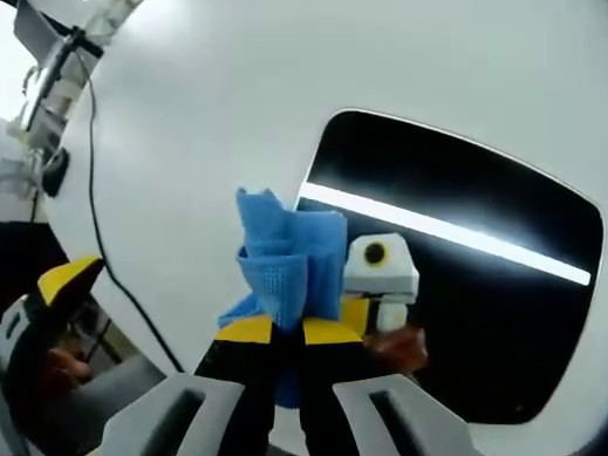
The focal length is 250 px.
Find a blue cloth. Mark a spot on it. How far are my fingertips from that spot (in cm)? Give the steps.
Where the fingertips would meet: pixel (296, 306), depth: about 12.8 cm
Blue cloth: pixel (292, 254), depth: about 10.2 cm
Forward = object depth - fingertip depth = 10.2 - 12.8 = -2.6 cm
Right of the fingertips: about -0.4 cm
Down from the fingertips: about -3.5 cm
Straight-line distance = sqrt(forward^2 + right^2 + down^2) = sqrt((-2.6)^2 + (-0.4)^2 + (-3.5)^2) = 4.4 cm
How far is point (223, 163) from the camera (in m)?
0.175
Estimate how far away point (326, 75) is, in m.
0.157
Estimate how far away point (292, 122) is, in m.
0.160
